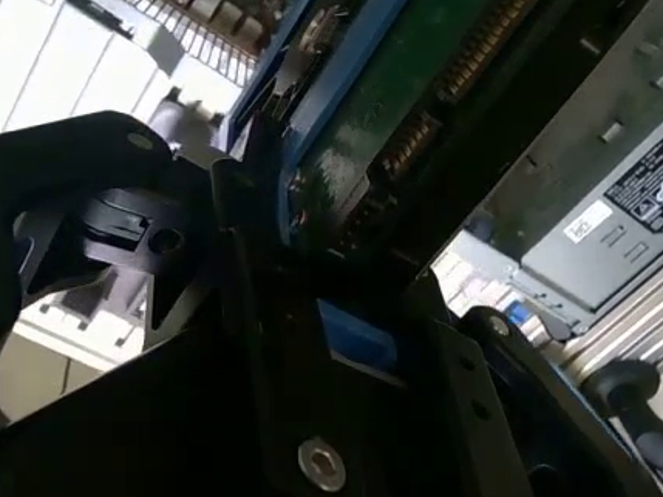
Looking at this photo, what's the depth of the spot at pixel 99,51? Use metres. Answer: Looks like 0.437m.
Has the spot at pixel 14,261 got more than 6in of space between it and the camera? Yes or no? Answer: No.
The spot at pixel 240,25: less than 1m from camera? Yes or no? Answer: Yes.
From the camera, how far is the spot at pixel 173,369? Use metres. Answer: 0.079m.
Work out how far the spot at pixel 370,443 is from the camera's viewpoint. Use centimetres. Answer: Looks like 8.7cm.
